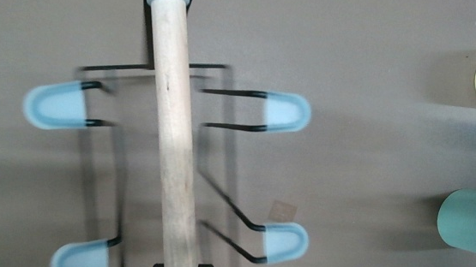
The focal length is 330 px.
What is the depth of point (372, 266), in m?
0.396
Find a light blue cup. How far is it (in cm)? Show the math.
Location: (457, 210)
Edge pixels: (456, 191), (456, 247)
Size in the image = 247 - 191 = 56 px
True size ≈ 6.7 cm
Distance = focal length × true size / size in the image = 330 × 6.7 / 56 = 39.5 cm
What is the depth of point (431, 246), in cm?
40.8
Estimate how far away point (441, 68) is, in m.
0.387
